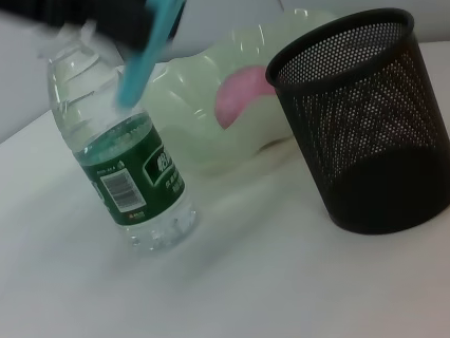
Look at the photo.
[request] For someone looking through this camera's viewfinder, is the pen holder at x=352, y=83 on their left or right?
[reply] Right
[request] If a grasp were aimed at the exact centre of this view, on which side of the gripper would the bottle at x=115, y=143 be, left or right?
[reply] Left
